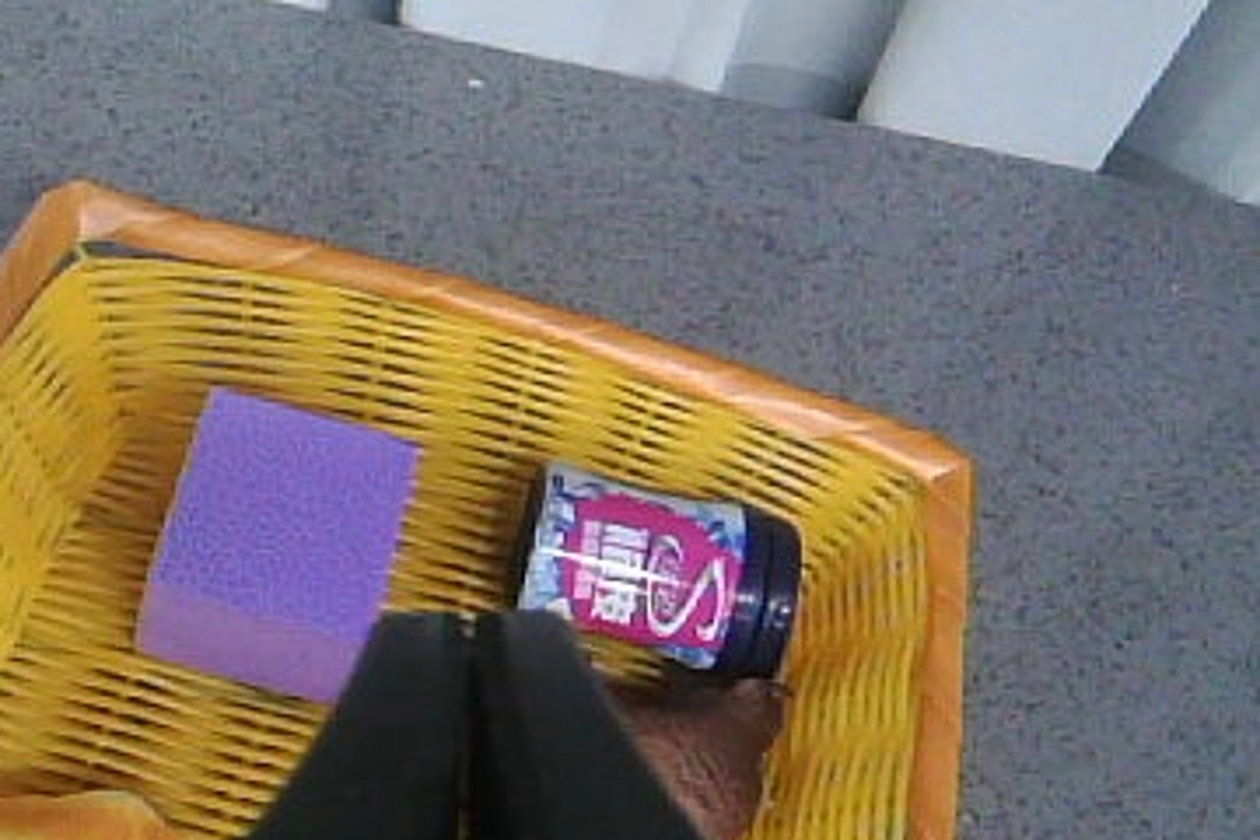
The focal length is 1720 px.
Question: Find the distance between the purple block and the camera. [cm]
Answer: 45.2 centimetres

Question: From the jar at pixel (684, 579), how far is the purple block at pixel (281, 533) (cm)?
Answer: 11.6 centimetres

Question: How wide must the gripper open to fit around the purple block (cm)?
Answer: 5.8 centimetres

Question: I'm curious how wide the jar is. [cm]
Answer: 4.3 centimetres

